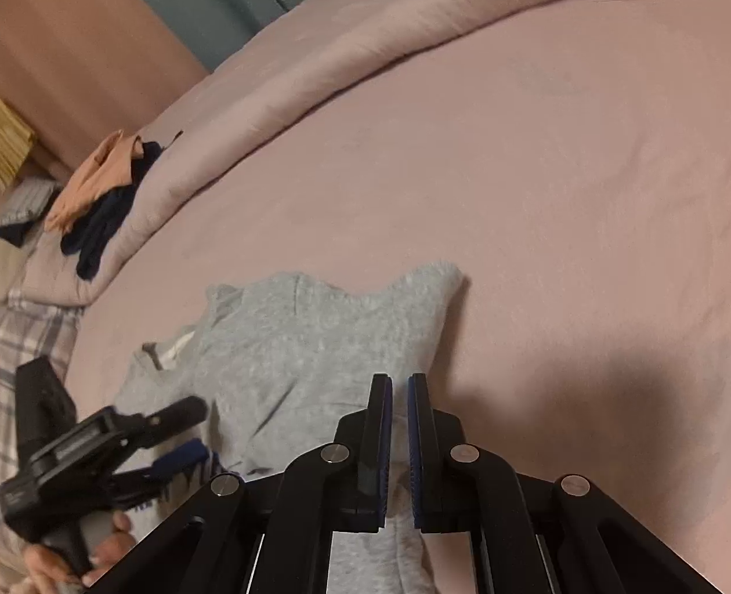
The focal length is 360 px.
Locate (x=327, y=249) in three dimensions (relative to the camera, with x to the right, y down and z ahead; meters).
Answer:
(-0.030, -0.037, 0.282)

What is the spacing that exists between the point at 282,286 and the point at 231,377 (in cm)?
8.1

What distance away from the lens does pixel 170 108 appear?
1.018m

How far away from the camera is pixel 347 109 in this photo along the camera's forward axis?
1.321 feet

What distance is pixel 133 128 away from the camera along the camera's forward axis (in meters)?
1.120

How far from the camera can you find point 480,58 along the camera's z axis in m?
0.316

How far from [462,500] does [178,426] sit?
0.625 feet

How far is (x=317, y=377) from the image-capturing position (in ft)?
0.684

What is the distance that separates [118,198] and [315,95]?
46.2cm

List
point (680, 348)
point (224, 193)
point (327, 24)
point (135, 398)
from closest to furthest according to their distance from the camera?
point (680, 348), point (135, 398), point (224, 193), point (327, 24)

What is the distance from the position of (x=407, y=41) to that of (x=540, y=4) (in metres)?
0.201

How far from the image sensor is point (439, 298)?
0.186 metres

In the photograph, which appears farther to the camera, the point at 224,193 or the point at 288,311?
the point at 224,193

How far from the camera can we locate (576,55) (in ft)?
0.787

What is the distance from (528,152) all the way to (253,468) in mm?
282

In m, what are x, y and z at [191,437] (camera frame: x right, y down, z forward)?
(-0.134, 0.105, 0.235)

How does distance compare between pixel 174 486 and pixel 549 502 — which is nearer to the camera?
pixel 549 502

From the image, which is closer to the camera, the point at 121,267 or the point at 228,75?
the point at 121,267

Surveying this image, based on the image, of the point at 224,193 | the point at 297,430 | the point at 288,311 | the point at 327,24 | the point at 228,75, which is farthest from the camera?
the point at 228,75

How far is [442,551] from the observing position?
0.132 meters

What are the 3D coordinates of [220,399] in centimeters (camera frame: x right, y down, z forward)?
(-11.3, 7.8, 25.3)

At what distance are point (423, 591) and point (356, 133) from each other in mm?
392

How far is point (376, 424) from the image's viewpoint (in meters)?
0.092
